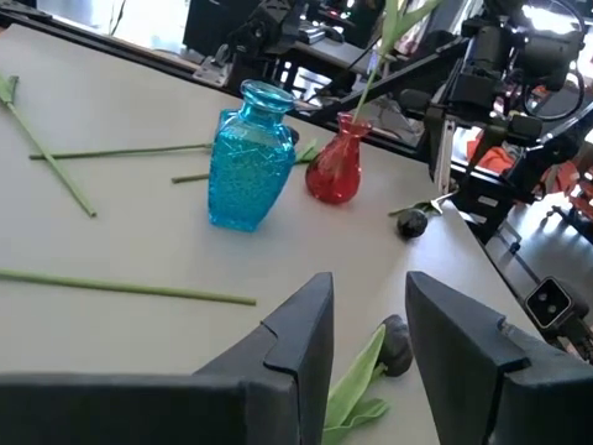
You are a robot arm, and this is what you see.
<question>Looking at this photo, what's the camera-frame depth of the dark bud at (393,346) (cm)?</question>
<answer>27.9 cm</answer>
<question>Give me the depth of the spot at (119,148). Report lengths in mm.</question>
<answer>438 mm</answer>
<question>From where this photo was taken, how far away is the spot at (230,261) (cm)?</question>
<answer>34.1 cm</answer>
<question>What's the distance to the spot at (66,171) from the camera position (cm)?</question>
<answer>37.2 cm</answer>
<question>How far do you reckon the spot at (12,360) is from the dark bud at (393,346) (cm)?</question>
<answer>22.4 cm</answer>
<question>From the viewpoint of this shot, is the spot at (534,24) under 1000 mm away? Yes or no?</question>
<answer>yes</answer>
